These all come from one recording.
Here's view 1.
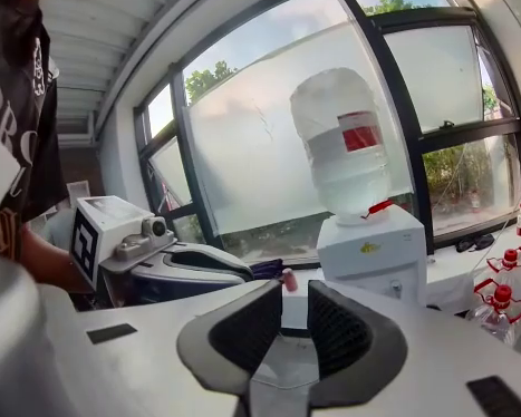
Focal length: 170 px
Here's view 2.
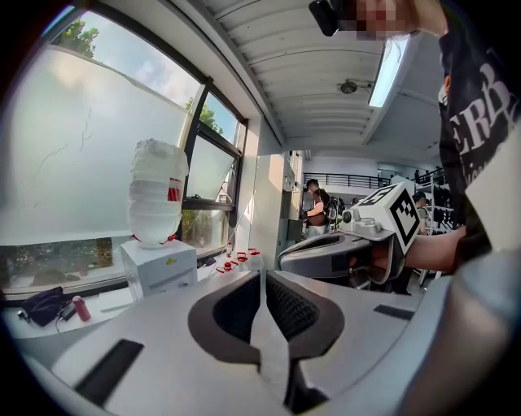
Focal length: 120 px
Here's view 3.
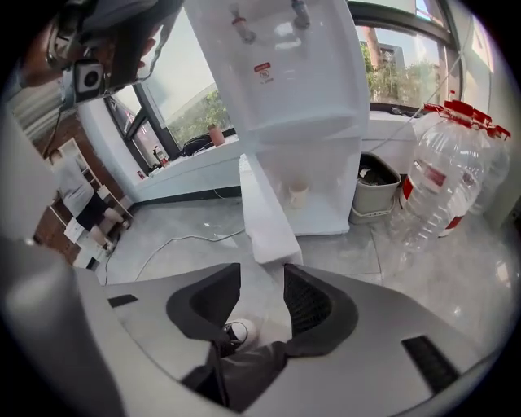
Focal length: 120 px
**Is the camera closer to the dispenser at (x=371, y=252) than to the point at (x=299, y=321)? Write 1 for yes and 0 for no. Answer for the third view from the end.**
1

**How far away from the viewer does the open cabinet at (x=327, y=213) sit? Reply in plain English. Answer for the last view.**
The open cabinet at (x=327, y=213) sits about 43.5 centimetres away.

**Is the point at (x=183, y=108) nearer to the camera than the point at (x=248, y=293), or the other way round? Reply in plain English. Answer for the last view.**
That's the point at (x=248, y=293).

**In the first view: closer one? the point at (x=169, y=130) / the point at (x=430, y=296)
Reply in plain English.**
The point at (x=430, y=296), by the look of it.

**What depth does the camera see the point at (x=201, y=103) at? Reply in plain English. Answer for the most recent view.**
76.1 centimetres.

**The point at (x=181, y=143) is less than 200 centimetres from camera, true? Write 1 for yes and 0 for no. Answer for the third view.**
1

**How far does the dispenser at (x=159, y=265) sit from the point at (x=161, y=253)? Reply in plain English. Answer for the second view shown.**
roughly 6.2 centimetres

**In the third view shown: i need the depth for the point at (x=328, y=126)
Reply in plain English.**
Somewhere near 22.0 centimetres.

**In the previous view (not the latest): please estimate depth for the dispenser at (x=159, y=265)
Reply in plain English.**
38.2 centimetres.

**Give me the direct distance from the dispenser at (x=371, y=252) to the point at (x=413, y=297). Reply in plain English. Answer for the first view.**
roughly 23.2 centimetres

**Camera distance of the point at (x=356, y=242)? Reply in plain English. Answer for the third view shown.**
Roughly 41.0 centimetres.

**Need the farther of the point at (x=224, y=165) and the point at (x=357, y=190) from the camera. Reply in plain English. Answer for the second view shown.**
It would be the point at (x=357, y=190).

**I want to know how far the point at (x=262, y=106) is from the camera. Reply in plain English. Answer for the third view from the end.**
Depth: 111.2 centimetres.

